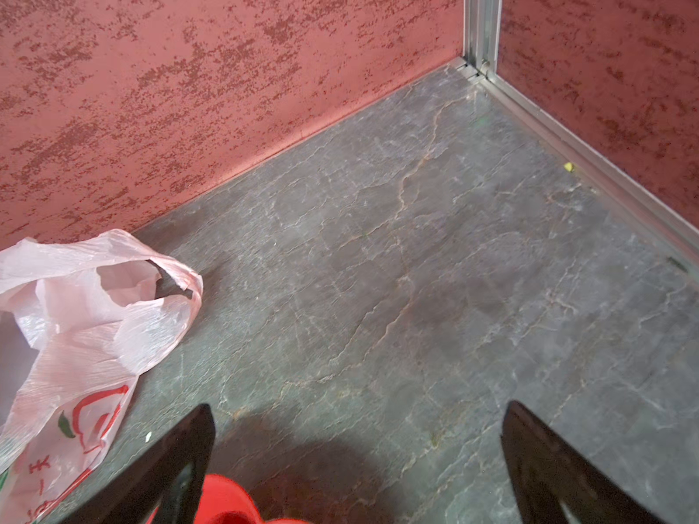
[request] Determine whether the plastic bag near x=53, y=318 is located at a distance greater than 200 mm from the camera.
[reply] Yes.
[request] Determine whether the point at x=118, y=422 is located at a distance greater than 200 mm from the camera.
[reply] Yes.
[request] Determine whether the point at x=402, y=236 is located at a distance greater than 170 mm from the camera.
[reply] Yes.
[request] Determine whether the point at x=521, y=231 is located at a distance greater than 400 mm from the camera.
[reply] No.
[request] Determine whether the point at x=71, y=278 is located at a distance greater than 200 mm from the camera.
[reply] Yes.
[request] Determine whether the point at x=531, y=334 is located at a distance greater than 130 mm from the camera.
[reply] Yes.
